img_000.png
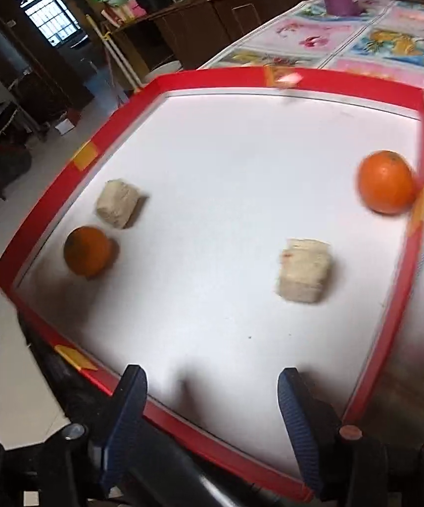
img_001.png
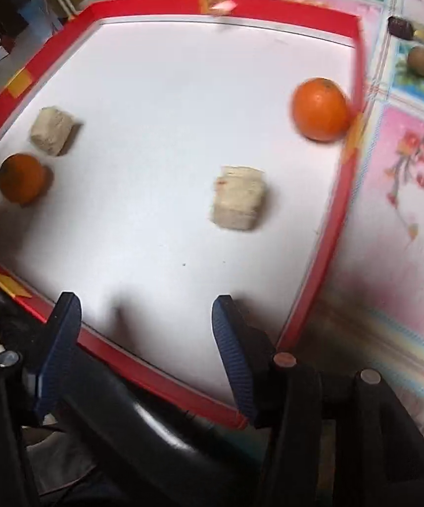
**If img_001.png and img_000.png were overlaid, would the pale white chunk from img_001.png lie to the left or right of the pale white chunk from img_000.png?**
left

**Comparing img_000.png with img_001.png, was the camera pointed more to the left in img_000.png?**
yes

